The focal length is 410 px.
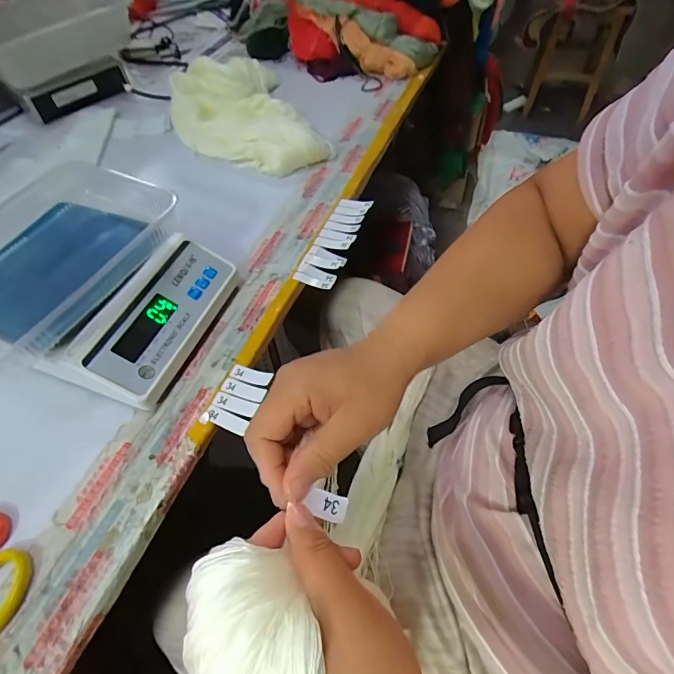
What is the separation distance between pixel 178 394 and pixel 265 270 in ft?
0.601

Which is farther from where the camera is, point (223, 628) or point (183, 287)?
point (183, 287)

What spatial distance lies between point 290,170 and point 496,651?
62.1 centimetres

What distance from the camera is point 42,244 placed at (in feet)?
1.489

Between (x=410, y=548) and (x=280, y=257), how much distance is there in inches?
14.36

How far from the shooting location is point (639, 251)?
0.698 feet

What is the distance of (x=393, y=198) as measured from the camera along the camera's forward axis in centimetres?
100.9

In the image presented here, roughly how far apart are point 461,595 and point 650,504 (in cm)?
23.0

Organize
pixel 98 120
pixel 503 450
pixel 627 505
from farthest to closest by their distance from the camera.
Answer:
1. pixel 98 120
2. pixel 503 450
3. pixel 627 505

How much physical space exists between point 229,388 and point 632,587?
1.124 ft

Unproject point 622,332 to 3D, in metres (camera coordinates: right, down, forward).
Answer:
(0.146, -0.002, 0.208)

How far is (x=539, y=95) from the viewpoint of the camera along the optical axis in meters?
1.708

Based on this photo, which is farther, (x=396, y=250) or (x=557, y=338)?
(x=396, y=250)

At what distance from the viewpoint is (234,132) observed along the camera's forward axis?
2.084ft

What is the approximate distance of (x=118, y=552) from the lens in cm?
33.6

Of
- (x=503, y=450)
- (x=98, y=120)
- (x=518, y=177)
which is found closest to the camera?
(x=503, y=450)

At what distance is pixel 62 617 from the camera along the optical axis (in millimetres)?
311

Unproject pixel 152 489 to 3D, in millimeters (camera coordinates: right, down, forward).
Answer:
(-164, 135, 362)

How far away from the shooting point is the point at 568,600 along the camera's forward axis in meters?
0.221

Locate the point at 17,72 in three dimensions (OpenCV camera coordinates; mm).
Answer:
(-565, -467, 720)

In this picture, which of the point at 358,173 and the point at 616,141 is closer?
the point at 616,141

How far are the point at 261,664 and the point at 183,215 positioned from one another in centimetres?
50.7

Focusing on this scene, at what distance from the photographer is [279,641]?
165 millimetres
